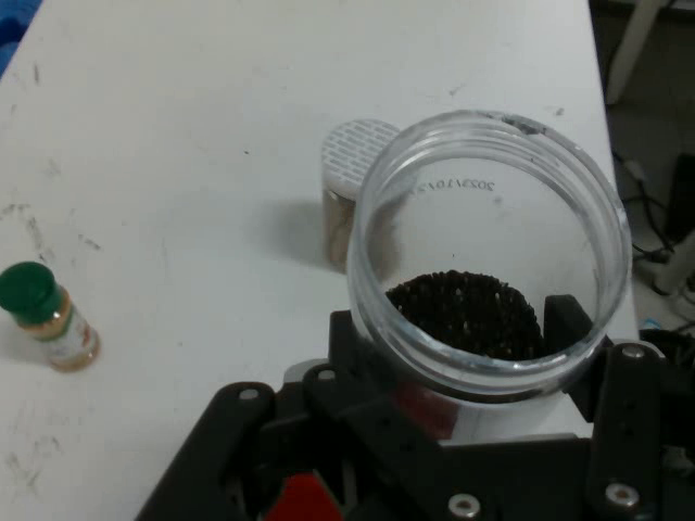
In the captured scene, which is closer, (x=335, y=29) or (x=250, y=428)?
(x=250, y=428)

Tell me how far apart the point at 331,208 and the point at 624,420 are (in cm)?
37.3

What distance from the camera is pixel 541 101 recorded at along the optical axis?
64.5 centimetres

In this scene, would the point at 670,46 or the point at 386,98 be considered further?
the point at 670,46

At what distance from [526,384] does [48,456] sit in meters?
0.408

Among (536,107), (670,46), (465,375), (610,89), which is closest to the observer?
(465,375)

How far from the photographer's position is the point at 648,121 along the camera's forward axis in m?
1.379

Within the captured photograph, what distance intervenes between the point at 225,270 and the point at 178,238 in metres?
0.052

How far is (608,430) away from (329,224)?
0.397 m

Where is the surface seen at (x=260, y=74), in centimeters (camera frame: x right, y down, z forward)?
(-8.8, -18.6, 66.0)

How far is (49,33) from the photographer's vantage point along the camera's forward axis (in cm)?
68.6

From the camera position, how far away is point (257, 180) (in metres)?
0.588

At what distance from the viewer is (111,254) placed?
0.544 meters

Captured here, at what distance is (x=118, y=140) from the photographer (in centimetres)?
60.9

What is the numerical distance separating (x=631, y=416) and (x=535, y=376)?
0.107 ft

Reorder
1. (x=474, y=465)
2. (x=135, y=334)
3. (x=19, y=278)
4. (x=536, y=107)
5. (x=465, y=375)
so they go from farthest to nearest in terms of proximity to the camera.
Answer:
(x=536, y=107)
(x=135, y=334)
(x=19, y=278)
(x=465, y=375)
(x=474, y=465)

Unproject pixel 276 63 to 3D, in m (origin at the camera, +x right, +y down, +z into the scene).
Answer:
(-0.073, -0.200, 0.669)

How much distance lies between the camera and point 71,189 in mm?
578

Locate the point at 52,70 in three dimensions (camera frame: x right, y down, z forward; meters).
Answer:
(-0.293, -0.188, 0.657)

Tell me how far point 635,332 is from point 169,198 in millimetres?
399

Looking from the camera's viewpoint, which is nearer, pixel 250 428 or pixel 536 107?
pixel 250 428

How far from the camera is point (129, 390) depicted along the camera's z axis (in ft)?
1.585

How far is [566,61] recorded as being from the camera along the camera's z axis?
67.6cm
